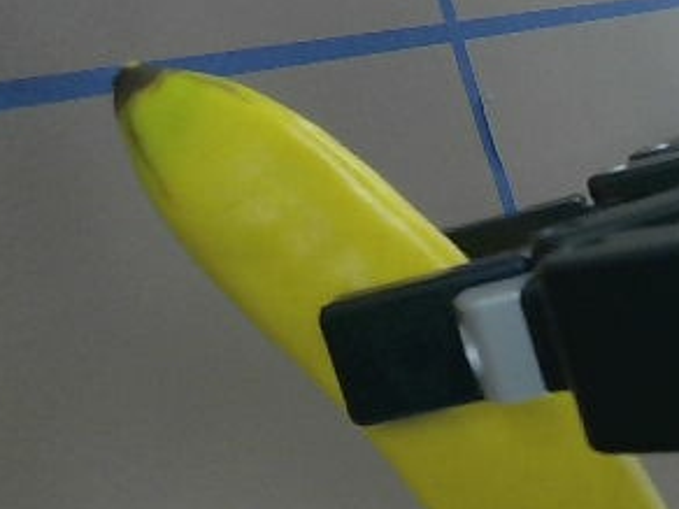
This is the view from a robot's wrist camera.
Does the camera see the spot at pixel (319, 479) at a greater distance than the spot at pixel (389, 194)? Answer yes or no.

yes

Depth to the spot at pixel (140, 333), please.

about 411 millimetres

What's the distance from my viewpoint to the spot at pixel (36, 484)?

about 375 millimetres

